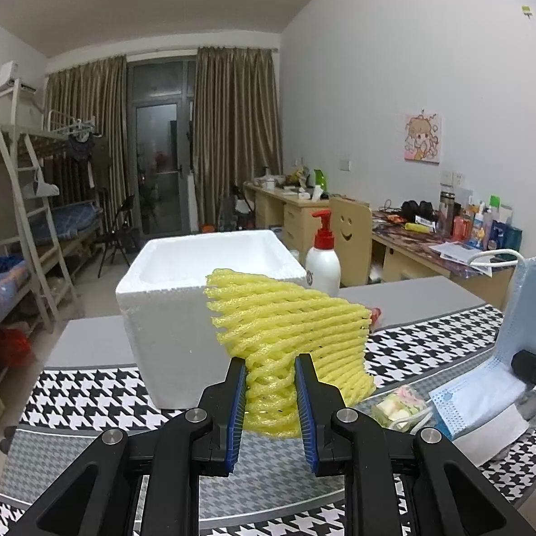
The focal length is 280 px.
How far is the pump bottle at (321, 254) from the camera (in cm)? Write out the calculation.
Actual size: about 4.1 cm
Edge pixels: (306, 257), (335, 252)
Apparent size = sqrt((335 - 306)^2 + (257 - 252)^2) = 29 px
Distance from the camera = focal length * actual size / apparent size = 280 * 4.1 / 29 = 39.6 cm
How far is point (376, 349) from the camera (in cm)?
40.6
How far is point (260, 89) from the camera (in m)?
3.082
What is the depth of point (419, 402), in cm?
27.3
